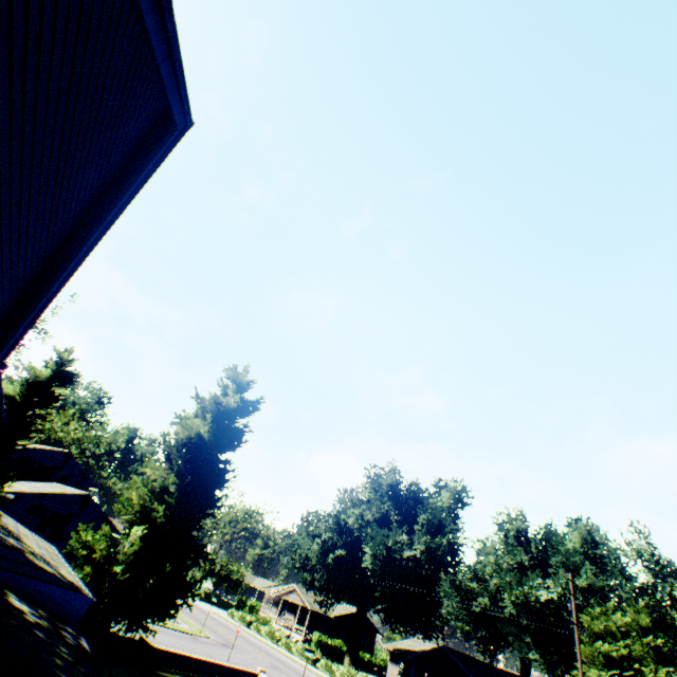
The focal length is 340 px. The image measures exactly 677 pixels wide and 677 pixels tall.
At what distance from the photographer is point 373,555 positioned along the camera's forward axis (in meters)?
36.0

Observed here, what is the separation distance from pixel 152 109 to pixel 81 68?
252 cm

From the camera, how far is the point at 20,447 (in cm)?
2878

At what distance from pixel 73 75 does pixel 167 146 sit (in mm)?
3078

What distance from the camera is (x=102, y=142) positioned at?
5.55 meters

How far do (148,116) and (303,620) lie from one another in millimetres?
71447

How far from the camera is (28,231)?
5.63 m

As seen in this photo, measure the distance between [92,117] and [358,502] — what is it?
52.1 m

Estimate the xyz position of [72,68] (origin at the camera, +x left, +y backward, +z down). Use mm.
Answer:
(3013, -3834, -3061)

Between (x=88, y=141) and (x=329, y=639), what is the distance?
62.5m

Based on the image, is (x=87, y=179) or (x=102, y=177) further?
(x=102, y=177)

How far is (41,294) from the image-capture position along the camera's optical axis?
7.30 metres

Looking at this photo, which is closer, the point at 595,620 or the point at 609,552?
the point at 595,620

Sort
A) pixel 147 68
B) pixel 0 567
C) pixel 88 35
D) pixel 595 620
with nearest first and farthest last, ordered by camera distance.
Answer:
pixel 88 35
pixel 147 68
pixel 0 567
pixel 595 620

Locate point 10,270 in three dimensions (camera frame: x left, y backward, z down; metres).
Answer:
(5.93, -6.11, -1.23)

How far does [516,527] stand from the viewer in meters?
54.0

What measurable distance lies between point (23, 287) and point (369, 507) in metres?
45.8

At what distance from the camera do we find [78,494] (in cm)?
3262

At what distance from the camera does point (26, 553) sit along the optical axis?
23.5 feet

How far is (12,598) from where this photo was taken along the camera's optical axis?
19.9ft

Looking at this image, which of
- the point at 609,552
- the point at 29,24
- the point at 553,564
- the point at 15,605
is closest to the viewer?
the point at 29,24

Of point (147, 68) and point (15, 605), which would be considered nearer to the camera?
point (147, 68)

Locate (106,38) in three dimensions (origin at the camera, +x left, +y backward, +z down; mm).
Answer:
(2704, -3941, -3492)
